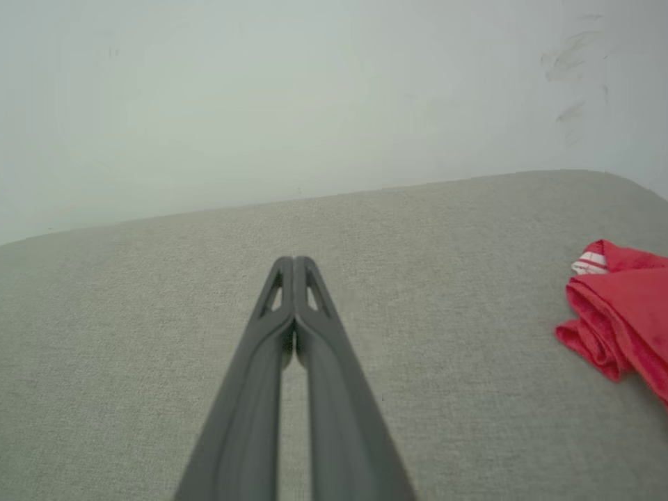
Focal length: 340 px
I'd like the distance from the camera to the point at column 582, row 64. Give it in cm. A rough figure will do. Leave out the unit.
56
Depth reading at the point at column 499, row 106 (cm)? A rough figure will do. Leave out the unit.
59
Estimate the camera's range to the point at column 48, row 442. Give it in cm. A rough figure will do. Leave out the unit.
23
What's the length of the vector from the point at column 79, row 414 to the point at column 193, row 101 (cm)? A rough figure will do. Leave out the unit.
54
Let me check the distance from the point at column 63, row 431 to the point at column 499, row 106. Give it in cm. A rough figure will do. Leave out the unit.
72
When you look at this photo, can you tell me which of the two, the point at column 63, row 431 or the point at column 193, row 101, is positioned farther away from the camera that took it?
point at column 193, row 101
